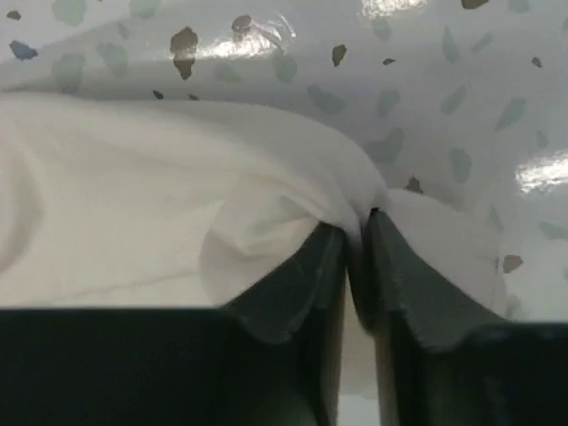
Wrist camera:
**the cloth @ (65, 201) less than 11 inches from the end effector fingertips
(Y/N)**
Y

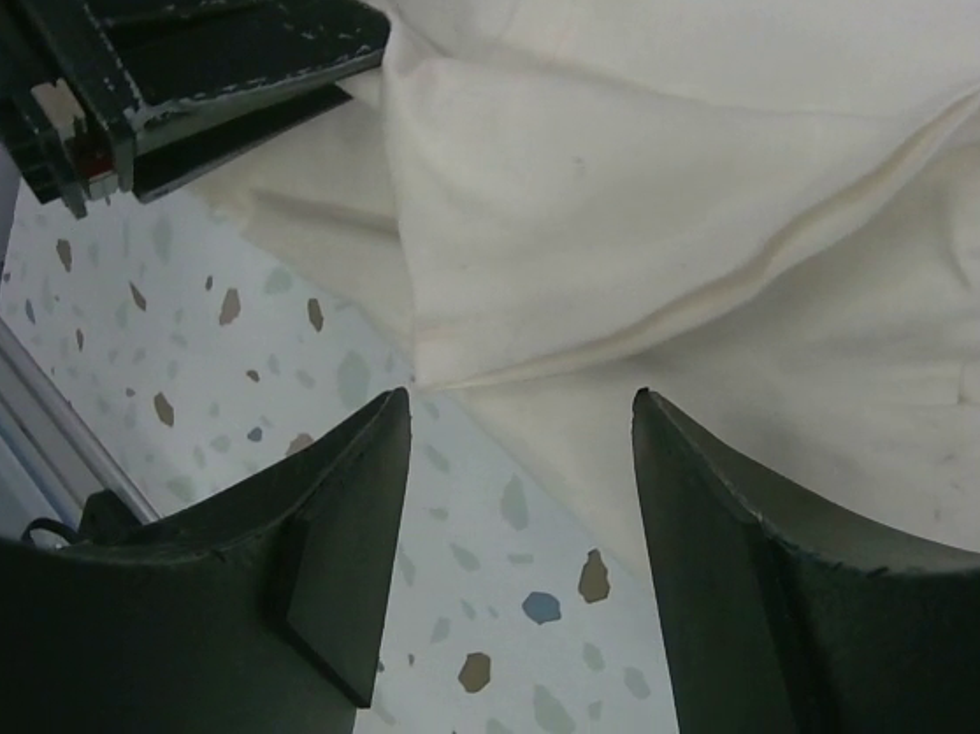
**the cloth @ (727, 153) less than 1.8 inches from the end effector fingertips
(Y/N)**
N

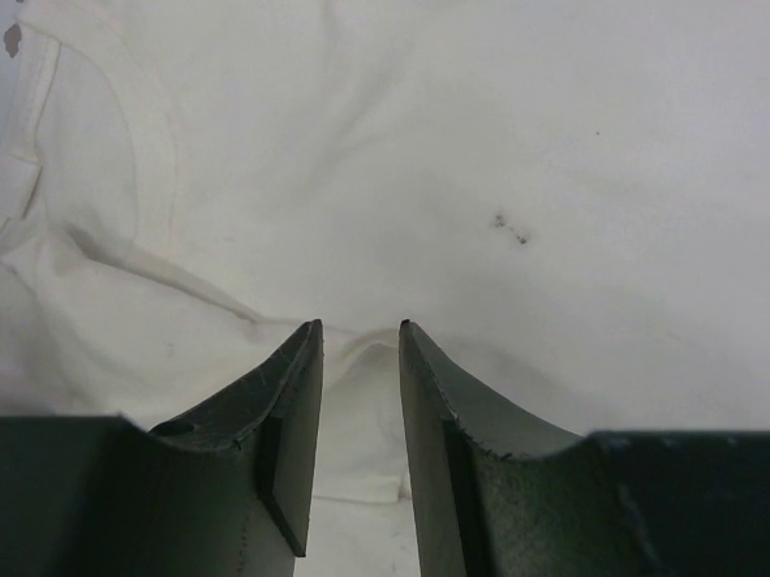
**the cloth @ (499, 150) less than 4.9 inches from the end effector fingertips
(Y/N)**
Y

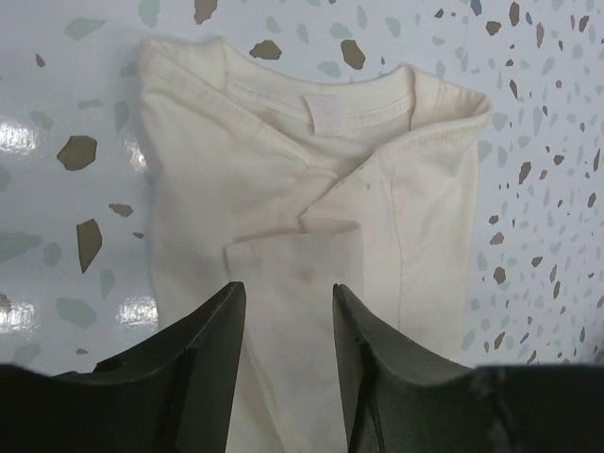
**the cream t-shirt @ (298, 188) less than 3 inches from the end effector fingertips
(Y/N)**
N

